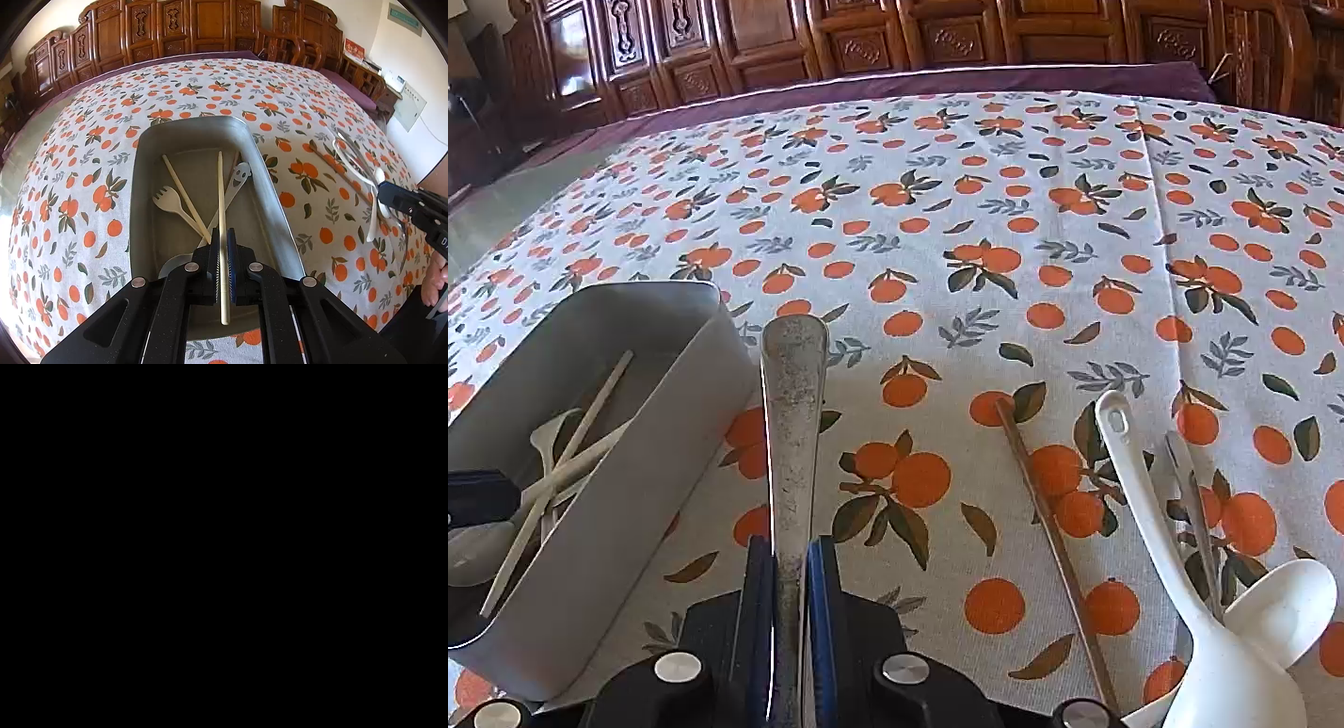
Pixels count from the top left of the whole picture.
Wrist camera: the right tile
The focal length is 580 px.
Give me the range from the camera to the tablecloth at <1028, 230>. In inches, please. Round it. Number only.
14
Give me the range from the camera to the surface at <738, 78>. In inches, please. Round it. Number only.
53
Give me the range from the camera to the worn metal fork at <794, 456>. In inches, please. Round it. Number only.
5
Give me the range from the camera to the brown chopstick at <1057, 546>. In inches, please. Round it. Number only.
8
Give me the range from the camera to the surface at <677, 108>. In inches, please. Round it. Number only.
54
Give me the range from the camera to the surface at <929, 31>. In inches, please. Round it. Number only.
45
